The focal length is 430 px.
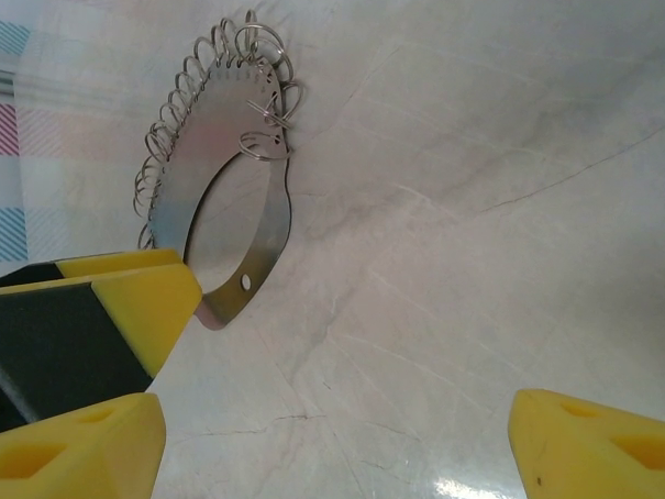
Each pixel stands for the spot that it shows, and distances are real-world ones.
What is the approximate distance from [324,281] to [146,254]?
0.12 meters

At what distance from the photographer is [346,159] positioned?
170 millimetres

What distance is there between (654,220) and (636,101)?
1.13 inches

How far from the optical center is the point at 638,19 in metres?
0.10

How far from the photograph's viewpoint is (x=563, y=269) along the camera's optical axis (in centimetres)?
11.6

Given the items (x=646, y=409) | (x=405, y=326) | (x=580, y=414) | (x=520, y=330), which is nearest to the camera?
(x=580, y=414)

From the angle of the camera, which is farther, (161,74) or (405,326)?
(161,74)

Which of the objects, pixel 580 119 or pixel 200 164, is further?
pixel 200 164

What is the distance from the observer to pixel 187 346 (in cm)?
27.7

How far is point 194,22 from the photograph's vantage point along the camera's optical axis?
0.25 m

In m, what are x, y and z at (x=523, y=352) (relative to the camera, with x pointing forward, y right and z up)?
(0.125, 0.055, -0.030)

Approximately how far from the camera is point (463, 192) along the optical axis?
0.14 metres

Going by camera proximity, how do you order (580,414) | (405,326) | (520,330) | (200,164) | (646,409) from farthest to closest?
(200,164), (405,326), (520,330), (646,409), (580,414)

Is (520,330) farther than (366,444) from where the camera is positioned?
No

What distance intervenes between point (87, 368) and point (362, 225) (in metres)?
0.10

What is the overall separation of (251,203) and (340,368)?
0.09 m

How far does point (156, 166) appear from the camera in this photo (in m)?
0.30

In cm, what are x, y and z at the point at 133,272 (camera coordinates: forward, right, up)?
(14.1, -6.6, -0.7)

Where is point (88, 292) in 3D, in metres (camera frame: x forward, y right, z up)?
(0.125, -0.072, -0.013)

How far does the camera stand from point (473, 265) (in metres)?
0.14

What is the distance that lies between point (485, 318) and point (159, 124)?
25.1cm

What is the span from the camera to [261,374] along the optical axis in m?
0.22

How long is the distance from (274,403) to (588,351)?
0.15 metres
